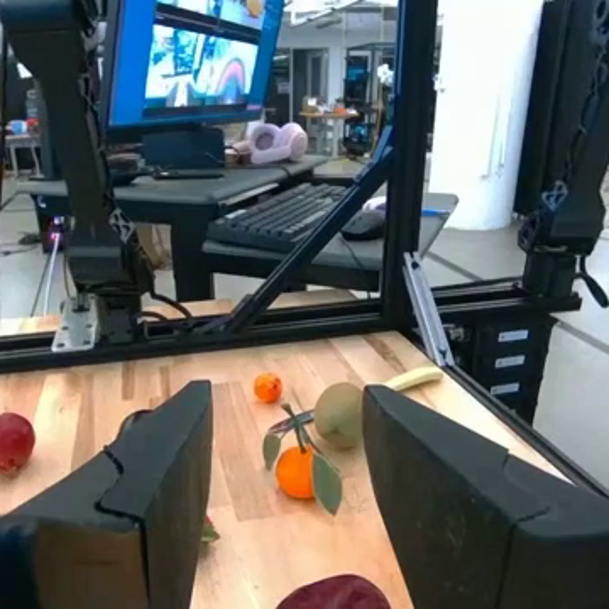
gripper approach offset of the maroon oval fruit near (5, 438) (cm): 30.6
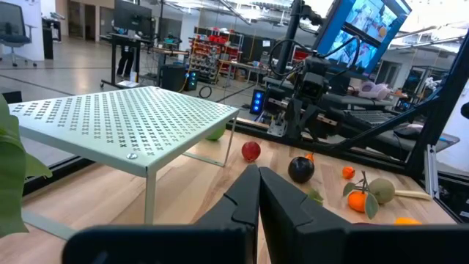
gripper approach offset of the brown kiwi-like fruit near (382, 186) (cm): 27.6
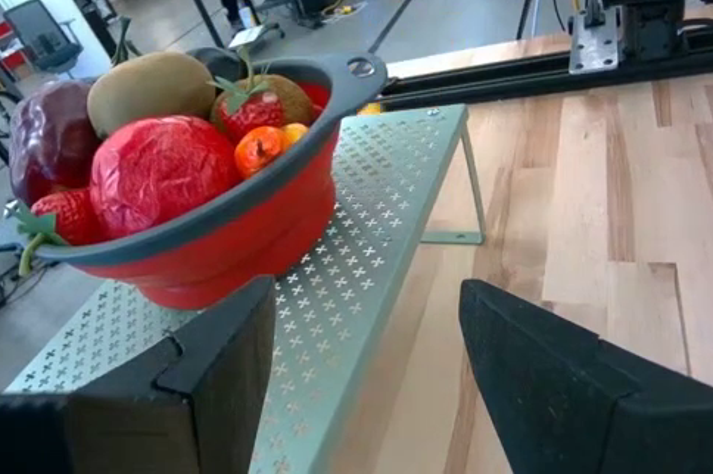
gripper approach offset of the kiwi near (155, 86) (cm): 15.8
